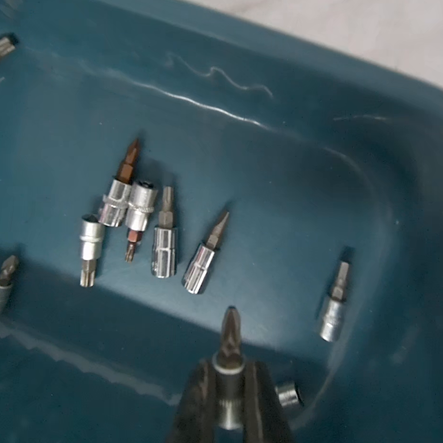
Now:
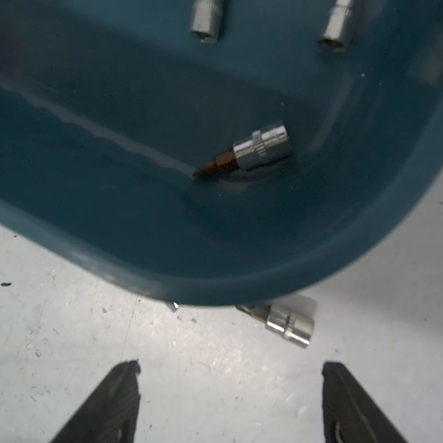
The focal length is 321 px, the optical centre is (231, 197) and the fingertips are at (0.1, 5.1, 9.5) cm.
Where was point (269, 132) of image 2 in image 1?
[284, 394]
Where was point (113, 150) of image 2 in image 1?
[158, 404]
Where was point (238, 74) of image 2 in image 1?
[256, 344]
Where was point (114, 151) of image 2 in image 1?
[159, 405]
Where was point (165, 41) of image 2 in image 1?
[187, 314]
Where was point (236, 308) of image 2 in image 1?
out of view
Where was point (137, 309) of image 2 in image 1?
out of view
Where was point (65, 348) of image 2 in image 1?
out of view
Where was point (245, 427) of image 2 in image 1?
out of view
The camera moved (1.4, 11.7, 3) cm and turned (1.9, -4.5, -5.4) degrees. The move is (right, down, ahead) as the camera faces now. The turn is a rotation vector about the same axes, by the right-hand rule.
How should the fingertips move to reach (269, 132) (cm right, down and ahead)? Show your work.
Match in image 1: (284, 394)
Lens distortion: small
Without the rotation = (284, 394) rotated by (-1.9, 4.5, 5.4) degrees = (292, 417)
Parallax in y = 417 - 132 = 285 px
Pixels from centre = 417 - 197 = 220 px
Depth = (focal length × move down - pixels from centre × move ahead) / parallax = (321 × 11.7 - 220 × 3) / 285 = (3755.7 - 660) / 285 = 3095.7 / 285 = 10.9 cm
Right of the camera = (x - centre x) × depth / focal length = (269 - 231) × 10.9 / 321 = 1.3 cm
Down from the camera = (y - centre y) × depth / focal length = (132 - 197) × 10.9 / 321 = -2.2 cm
Offset = (right, down, depth) - fingertips = (1.3, -2.2, 10.9) - (0.1, 5.1, 9.5) = (1.2, -7.3, 1.4) cm
Between the fingers? no
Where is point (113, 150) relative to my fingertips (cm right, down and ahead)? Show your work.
Match in image 1: (158, 404)
Lens distortion: small
Without the rotation = (158, 404) rotated by (-1.9, 4.5, 5.4) degrees = (163, 409)
Parallax in y = 409 - 150 = 259 px
Pixels from centre = 409 - 197 = 212 px
Depth = (focal length × move down - pixels from centre × move ahead) / parallax = (321 × 11.7 - 212 × 3) / 259 = (3755.7 - 636) / 259 = 3119.7 / 259 = 12.0 cm
Right of the camera = (x - centre x) × depth / focal length = (113 - 231) × 12.0 / 321 = -4.4 cm
Down from the camera = (y - centre y) × depth / focal length = (150 - 197) × 12.0 / 321 = -1.8 cm
Offset = (right, down, depth) - fingertips = (-4.4, -1.8, 12.0) - (0.1, 5.1, 9.5) = (-4.5, -6.9, 2.5) cm
Between the fingers? no
